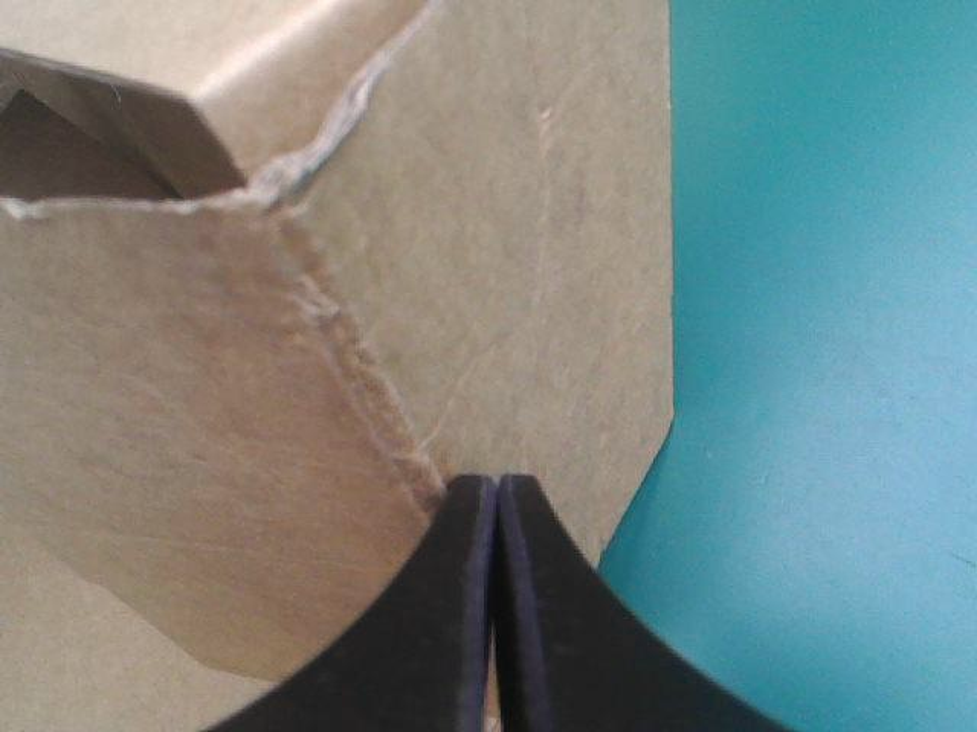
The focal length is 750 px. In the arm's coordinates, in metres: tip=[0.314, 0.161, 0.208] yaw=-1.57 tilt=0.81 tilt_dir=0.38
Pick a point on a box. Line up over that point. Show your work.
Box: pixel (338, 250)
Going straight down, the gripper lands at: (639, 583)
Error right in the picture ≈ 0.001 m
Error up in the picture ≈ 0.022 m
Picture right, in the arm's axes = (cos(yaw), sin(yaw)) = (cos(-1.57), sin(-1.57)) = (0.001, -1.000)
Picture up, in the arm's axes = (-sin(yaw), cos(yaw)) = (1.000, 0.001)
Move = error right × picture right + error up × picture up = 0.001 × (0.001, -1.000) + 0.022 × (1.000, 0.001) = (0.022, -0.001) m
Target = tip + move = (0.314, 0.161) + (0.022, -0.001) = (0.336, 0.160) m
Length of the move = √(0.022² + (-0.001)²) = 0.022 m
Already lined up (within 0.02 m)? 0.022 ≥ 0.02, so no
